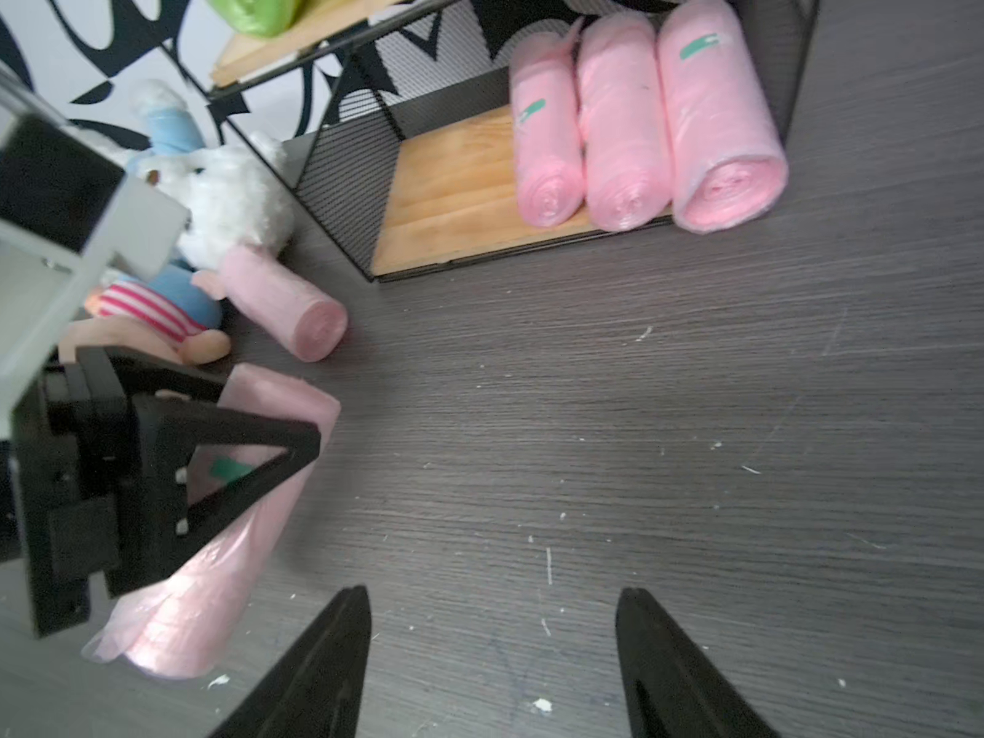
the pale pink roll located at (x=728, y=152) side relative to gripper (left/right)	right
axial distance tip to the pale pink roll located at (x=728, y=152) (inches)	6.7
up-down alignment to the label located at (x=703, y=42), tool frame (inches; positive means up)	5.5
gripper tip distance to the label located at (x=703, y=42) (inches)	11.6
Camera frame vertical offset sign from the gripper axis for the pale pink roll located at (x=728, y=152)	up
